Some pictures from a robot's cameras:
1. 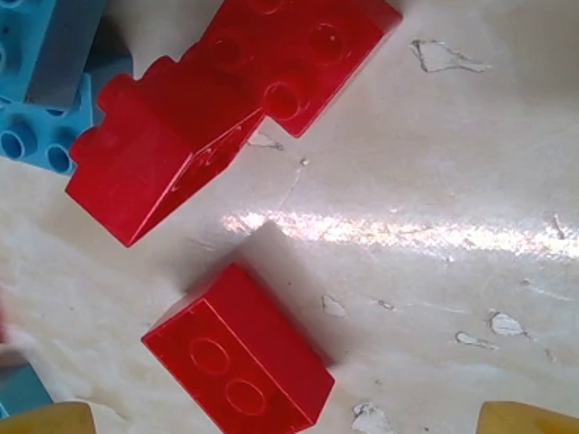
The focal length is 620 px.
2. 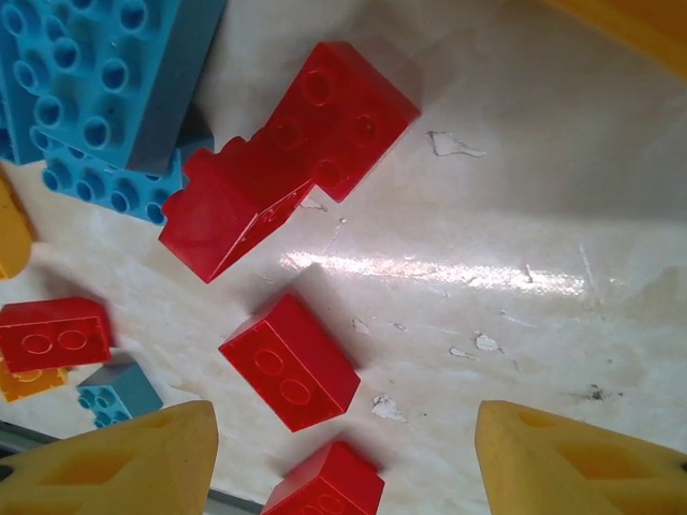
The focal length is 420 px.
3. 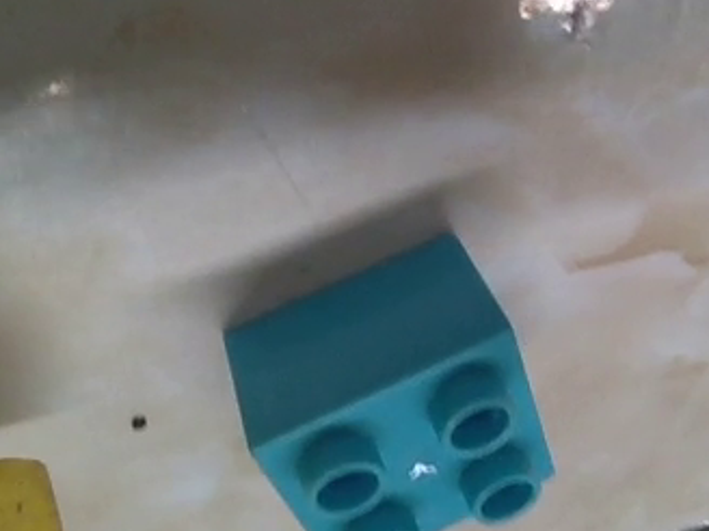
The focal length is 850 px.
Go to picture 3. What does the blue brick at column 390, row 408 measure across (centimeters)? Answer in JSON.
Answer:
{"answer_cm": 3.1}
